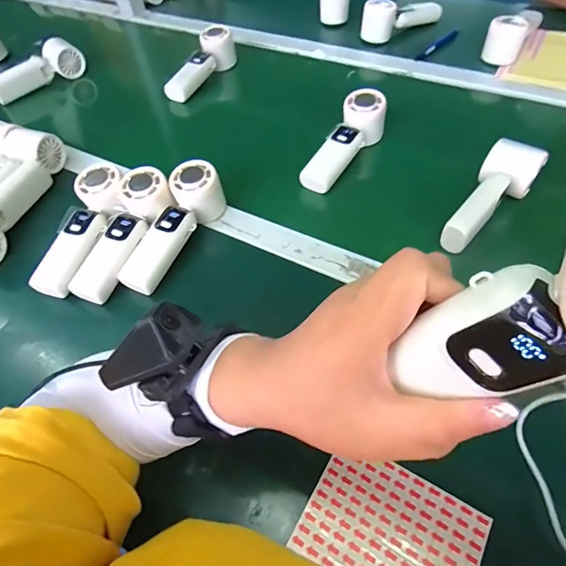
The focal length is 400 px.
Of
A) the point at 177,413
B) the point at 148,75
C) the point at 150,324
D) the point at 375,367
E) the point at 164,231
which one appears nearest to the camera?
the point at 375,367

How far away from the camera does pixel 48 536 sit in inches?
7.60

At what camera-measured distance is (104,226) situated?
46.4 cm

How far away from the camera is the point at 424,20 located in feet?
2.442

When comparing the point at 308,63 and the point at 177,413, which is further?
the point at 308,63

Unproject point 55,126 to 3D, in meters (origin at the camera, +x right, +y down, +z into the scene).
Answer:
(-0.462, -0.320, 0.814)

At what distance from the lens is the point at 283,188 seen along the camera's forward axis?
769mm

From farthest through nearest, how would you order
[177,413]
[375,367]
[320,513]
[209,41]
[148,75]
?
1. [148,75]
2. [209,41]
3. [320,513]
4. [177,413]
5. [375,367]

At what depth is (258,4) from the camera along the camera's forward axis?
1.080m

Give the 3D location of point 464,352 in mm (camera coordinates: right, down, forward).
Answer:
(67, 25, 147)

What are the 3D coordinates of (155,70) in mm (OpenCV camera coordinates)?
(-331, -551, 1037)

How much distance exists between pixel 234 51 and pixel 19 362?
62.1 centimetres

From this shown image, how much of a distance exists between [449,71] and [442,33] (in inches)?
6.01

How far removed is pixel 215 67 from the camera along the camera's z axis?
706 millimetres

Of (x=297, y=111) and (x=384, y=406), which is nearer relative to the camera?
(x=384, y=406)

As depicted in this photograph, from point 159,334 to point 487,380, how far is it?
0.147 metres

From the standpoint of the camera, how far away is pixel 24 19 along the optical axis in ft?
3.633

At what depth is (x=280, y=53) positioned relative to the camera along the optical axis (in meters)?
0.731

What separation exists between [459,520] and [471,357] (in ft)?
0.712

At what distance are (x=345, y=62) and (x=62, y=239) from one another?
1.855ft

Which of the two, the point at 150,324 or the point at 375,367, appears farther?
the point at 150,324

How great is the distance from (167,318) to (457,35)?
32.28 inches

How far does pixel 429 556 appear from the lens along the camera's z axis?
28.2 centimetres
